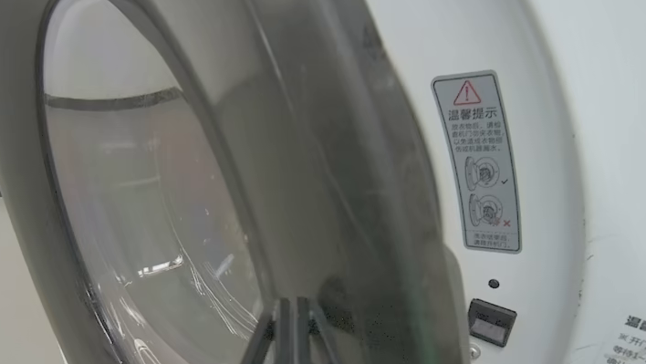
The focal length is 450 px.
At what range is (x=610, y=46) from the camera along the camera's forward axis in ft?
0.665

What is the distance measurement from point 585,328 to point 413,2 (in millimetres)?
188

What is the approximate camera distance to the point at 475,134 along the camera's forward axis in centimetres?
24.5

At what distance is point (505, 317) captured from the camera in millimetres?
257

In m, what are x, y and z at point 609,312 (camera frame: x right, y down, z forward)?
(0.142, 0.064, 0.225)

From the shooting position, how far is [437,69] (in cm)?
25.0

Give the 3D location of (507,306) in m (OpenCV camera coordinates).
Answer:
(0.104, 0.070, 0.255)

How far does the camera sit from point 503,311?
25.7 centimetres

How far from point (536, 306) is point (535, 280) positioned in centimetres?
1.5

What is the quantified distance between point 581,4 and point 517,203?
0.089m

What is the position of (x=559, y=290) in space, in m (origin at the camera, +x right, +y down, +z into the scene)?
(0.122, 0.056, 0.237)

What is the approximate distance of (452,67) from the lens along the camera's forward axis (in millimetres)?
244

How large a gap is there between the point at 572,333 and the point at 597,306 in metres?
0.021

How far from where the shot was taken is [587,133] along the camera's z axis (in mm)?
216

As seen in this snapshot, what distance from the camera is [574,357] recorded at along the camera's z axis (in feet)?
0.788

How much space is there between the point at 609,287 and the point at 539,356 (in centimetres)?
5.7

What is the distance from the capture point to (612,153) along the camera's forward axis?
0.212m

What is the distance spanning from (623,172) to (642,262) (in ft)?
0.140
